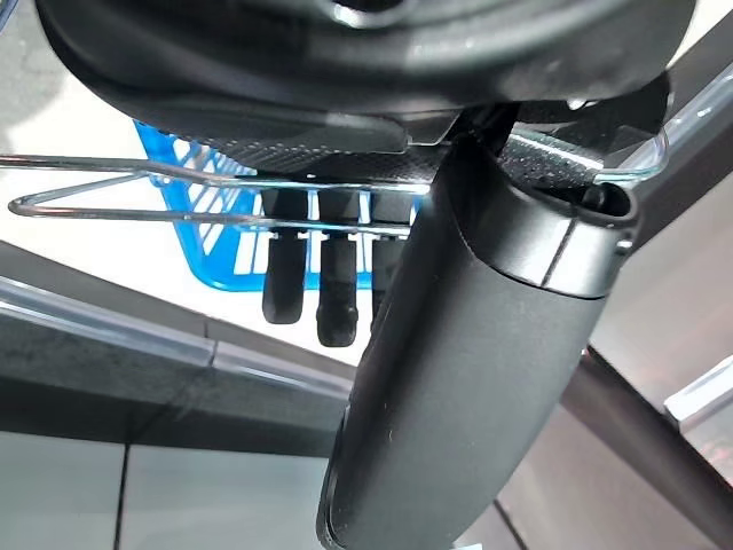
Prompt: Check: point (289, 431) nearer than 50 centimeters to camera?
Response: no

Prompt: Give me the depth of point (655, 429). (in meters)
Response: 1.03 meters

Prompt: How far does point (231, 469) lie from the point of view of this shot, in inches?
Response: 37 inches

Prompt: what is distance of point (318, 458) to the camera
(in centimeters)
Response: 115 centimeters

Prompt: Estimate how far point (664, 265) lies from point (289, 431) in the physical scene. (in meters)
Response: 1.09 meters

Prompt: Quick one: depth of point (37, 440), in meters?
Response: 0.69 meters

